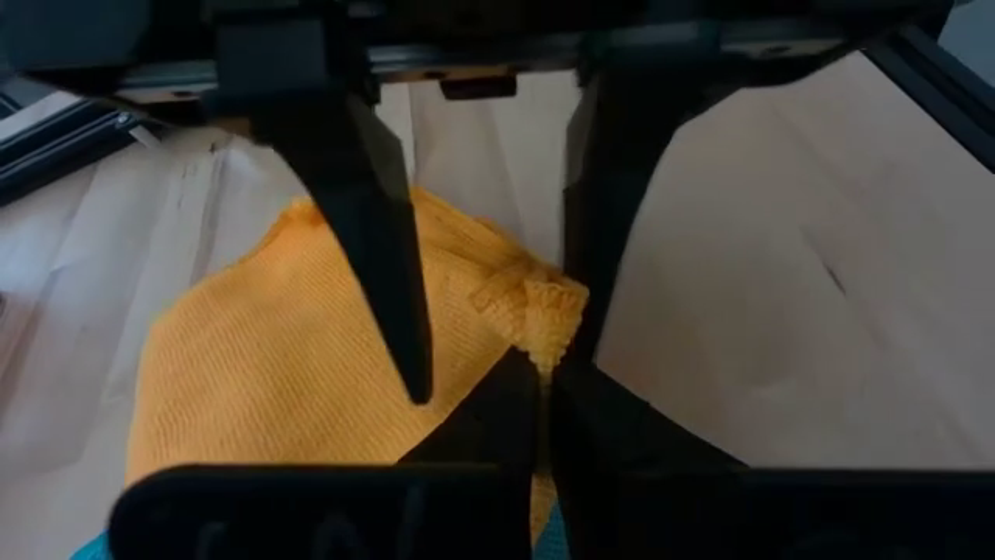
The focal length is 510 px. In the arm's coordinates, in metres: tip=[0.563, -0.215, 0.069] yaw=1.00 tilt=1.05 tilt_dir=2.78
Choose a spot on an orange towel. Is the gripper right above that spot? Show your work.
Orange towel: at (537, 318)
Where the gripper would land: (603, 462)
Offset right in the picture: about 0.000 m
Offset up in the picture: about 0.007 m
Picture right, in the arm's axes = (cos(yaw), sin(yaw)) = (cos(1.00), sin(1.00)) = (0.540, 0.841)
Picture up, in the arm's axes = (-sin(yaw), cos(yaw)) = (-0.841, 0.540)
Move = offset right * picture right + offset up * picture up = 0.000 * (0.540, 0.841) + 0.007 * (-0.841, 0.540) = (-0.006, 0.004) m
Goal = tip + move = (0.563, -0.215) + (-0.006, 0.004) = (0.557, -0.211) m
Length of the move = sqrt((-0.006)^2 + 0.004^2) = 0.007 m
Lined up (within 0.02 m)? 0.007 < 0.02, so yes
